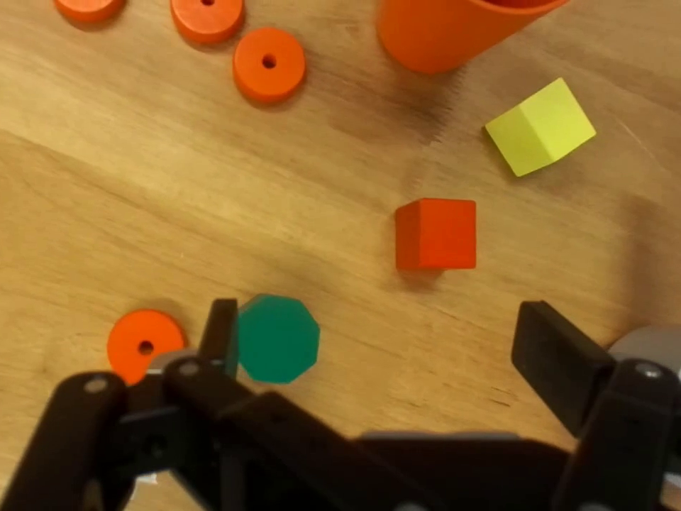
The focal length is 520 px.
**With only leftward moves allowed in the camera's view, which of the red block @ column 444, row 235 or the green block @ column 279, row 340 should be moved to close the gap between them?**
the red block

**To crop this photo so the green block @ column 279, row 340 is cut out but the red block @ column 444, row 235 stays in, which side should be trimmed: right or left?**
left

